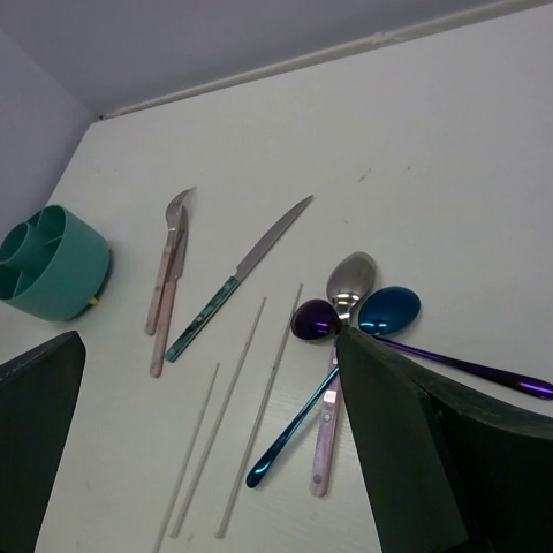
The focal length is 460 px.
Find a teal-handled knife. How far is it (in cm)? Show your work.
Location: (278, 229)
Opposite edges: (166, 359), (303, 199)
Apparent size = √((303 − 166)² + (359 − 199)²) = 211 px
Physical size ≈ 22.4 cm
Depth = focal length × physical size ÷ apparent size = 460 × 22.4 ÷ 211 = 48.8 cm
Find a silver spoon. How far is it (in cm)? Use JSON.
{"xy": [350, 282], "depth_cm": 38.4}
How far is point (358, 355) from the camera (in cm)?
12.6
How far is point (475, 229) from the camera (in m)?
0.361
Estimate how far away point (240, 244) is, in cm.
50.9
